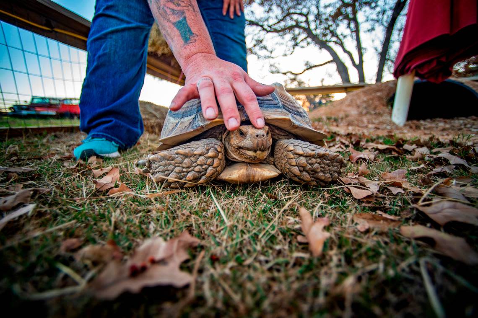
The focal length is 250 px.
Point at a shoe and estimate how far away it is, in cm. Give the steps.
Location: (96, 149)
Edges: (73, 150), (118, 146)
Span in the image = sqrt((118 - 73)**2 + (150 - 146)**2) = 45 px
Actual span ~ 14.3 cm
Depth = focal length * actual span / span in the image = 250 * 14.3 / 45 = 79.4 cm
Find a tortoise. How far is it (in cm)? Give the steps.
Location: (242, 147)
Edges: (137, 161), (340, 154)
Span in the image = sqrt((340 - 137)**2 + (161 - 154)**2) = 203 px
Actual span ~ 45.8 cm
Depth = focal length * actual span / span in the image = 250 * 45.8 / 203 = 56.4 cm
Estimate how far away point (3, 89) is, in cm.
104.6
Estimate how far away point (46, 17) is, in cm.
103.0
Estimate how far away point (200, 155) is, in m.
0.530
